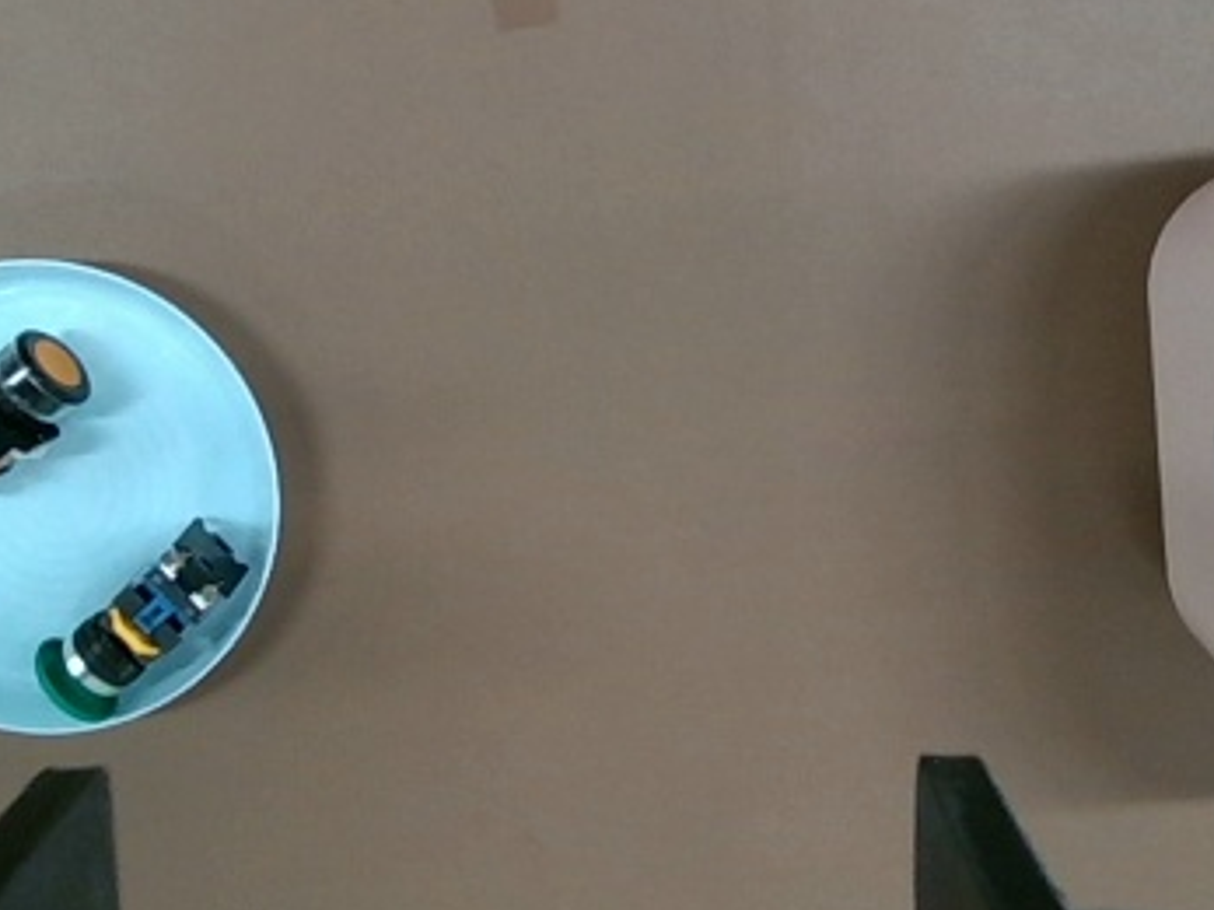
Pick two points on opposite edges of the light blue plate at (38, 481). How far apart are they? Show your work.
True size ≈ 18.3 cm
Endpoints: (38, 260), (38, 733)
Size in the image = 733 - 260 = 473 px
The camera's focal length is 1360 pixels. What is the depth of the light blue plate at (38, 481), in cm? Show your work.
Distance from the camera = focal length · true size / size in the image = 1360 · 18.3 / 473 = 52.6 cm
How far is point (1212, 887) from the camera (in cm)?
54.2
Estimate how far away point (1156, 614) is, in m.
0.533
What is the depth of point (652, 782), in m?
0.541
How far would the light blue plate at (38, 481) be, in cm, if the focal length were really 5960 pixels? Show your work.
Distance from the camera = focal length · true size / size in the image = 5960 · 18.3 / 473 = 230.6 cm
